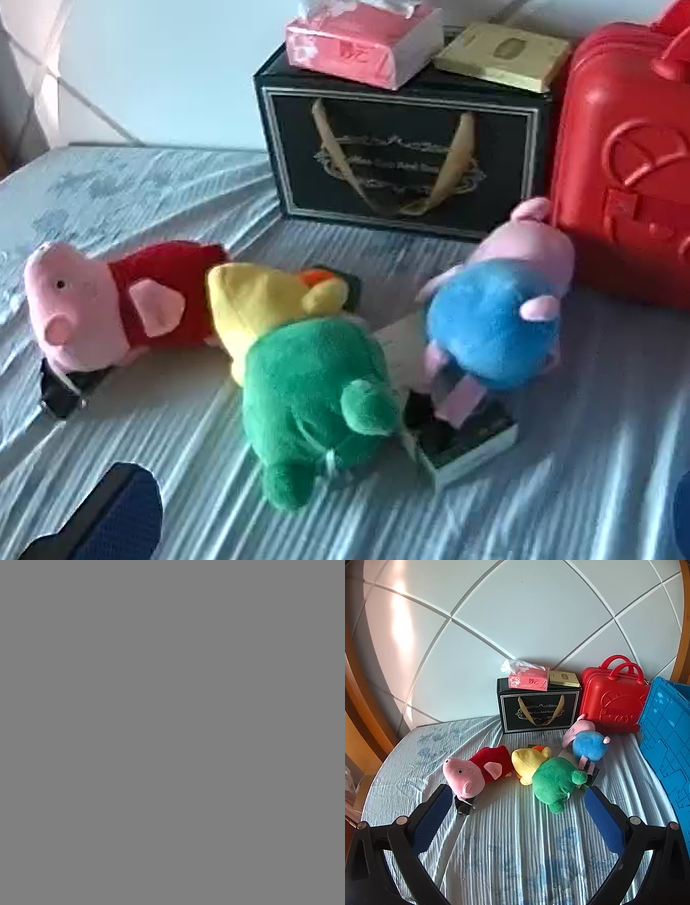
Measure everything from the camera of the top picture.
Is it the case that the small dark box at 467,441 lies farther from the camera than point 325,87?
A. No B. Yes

A.

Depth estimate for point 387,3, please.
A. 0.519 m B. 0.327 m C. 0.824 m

A.

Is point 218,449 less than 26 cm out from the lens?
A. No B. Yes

A.

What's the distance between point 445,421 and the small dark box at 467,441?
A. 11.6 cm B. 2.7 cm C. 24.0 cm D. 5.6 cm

B.

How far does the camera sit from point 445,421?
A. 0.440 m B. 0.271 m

A.

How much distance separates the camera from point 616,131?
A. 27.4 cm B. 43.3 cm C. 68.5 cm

B.

